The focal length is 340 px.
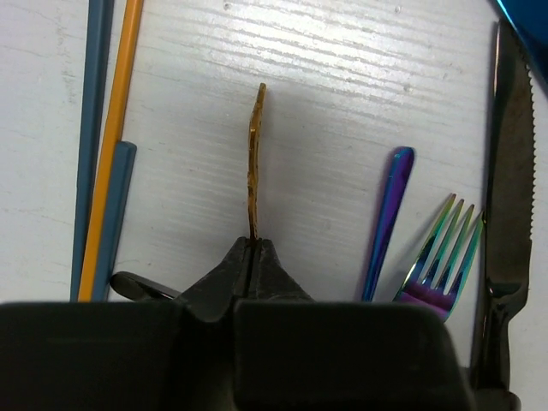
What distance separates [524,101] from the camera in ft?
0.41

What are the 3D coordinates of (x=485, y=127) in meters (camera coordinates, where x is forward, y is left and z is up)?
(0.130, -0.085, 0.032)

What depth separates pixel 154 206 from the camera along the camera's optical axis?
0.485 ft

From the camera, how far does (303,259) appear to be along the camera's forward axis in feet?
0.50

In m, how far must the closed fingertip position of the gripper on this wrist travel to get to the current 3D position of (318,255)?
0.03

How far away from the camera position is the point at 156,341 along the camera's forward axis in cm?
3.2

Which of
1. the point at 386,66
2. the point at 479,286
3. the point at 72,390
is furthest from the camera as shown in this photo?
the point at 479,286

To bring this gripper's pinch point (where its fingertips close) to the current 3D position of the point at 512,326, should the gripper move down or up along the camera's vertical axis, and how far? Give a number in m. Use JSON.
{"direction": "down", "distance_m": 0.039}

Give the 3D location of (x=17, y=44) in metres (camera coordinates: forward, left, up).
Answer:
(0.130, 0.098, 0.064)

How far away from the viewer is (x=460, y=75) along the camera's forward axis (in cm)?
12.5

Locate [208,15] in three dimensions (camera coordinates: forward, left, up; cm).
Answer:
(12.3, 2.2, 7.1)

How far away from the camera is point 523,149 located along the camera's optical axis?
130 millimetres

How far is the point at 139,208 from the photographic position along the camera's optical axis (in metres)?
0.15

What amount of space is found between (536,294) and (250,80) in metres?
0.16

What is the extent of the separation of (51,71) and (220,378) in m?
0.14

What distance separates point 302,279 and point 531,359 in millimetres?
119

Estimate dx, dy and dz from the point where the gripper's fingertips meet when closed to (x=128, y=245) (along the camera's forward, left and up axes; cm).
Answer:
(0.5, 5.9, 0.0)

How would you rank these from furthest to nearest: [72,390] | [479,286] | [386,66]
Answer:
[479,286] > [386,66] > [72,390]

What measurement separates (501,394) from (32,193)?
0.24m

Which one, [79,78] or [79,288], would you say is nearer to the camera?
[79,78]

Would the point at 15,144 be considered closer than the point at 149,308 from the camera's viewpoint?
No

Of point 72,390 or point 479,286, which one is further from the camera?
point 479,286

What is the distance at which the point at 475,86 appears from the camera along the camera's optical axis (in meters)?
0.13

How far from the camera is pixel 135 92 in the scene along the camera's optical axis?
13.3 centimetres

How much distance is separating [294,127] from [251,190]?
1.24 inches

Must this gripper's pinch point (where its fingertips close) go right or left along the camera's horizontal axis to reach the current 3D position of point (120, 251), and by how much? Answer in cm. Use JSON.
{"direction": "left", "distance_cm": 6.3}

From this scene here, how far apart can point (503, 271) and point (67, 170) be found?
0.20 metres
